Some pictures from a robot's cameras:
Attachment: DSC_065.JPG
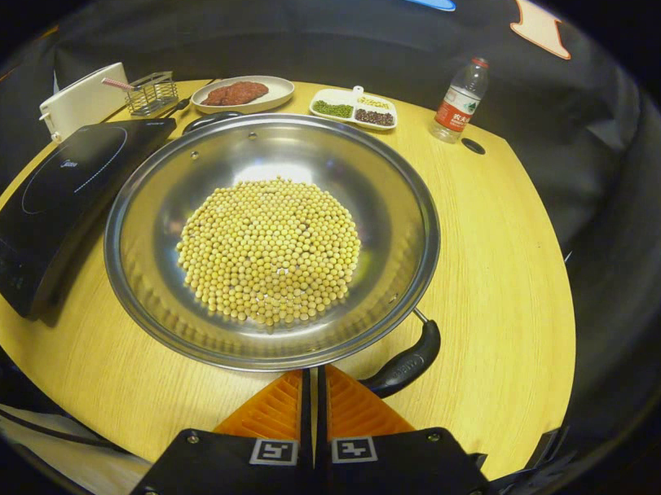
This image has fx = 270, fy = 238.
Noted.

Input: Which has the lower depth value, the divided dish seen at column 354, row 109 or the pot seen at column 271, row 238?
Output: pot
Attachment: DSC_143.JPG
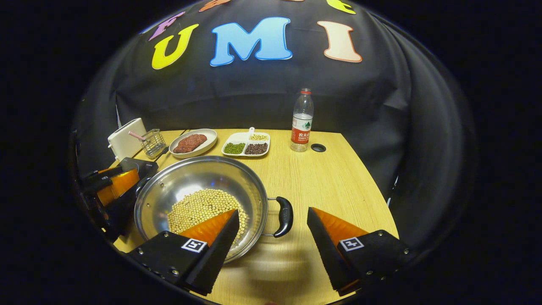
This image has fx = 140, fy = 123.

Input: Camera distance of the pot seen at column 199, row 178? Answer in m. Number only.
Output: 0.282
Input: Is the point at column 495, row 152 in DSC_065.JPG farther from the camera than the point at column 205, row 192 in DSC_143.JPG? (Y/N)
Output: Y
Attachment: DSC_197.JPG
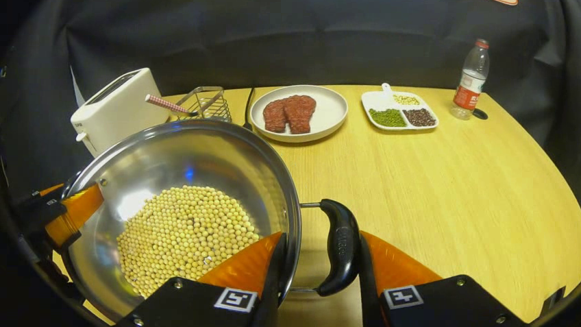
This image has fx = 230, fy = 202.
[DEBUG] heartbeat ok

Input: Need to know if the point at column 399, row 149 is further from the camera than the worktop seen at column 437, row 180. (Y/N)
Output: Y
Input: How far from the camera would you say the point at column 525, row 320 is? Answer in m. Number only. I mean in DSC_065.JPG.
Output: 0.235
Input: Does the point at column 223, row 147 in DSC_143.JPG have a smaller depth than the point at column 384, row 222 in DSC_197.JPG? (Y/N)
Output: N
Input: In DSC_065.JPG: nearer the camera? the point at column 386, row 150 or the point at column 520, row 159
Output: point at column 386, row 150
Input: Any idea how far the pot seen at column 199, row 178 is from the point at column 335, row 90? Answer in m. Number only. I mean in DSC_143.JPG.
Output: 0.567
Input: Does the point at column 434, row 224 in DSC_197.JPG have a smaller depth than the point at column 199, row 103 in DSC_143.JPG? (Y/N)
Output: Y
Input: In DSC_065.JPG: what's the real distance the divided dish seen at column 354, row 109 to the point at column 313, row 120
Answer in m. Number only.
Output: 0.247
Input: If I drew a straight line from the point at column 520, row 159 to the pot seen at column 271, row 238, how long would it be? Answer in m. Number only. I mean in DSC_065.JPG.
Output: 0.683
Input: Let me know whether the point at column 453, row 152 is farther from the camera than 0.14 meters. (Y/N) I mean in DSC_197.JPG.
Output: Y
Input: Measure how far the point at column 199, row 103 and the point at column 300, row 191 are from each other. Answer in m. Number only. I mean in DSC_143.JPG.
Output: 0.584
